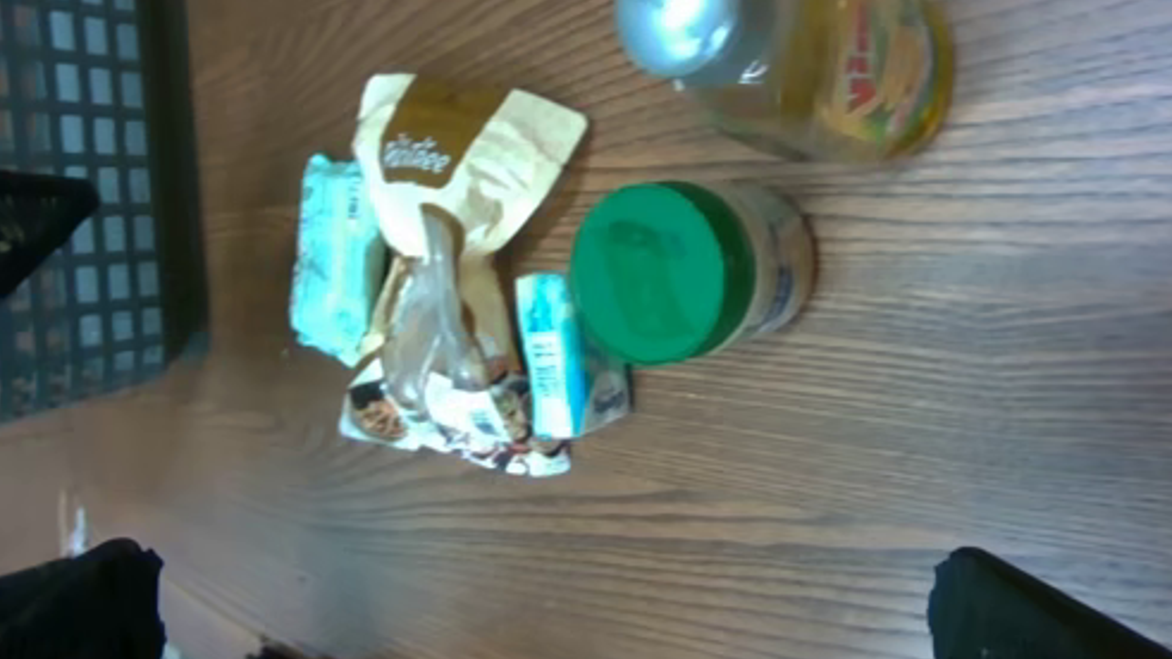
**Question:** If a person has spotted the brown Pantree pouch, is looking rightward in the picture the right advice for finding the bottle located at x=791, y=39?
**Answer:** Yes.

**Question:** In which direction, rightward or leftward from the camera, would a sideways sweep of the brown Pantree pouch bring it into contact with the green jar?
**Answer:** Rightward.

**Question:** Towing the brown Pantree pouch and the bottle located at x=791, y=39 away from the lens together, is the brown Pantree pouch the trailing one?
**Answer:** No.

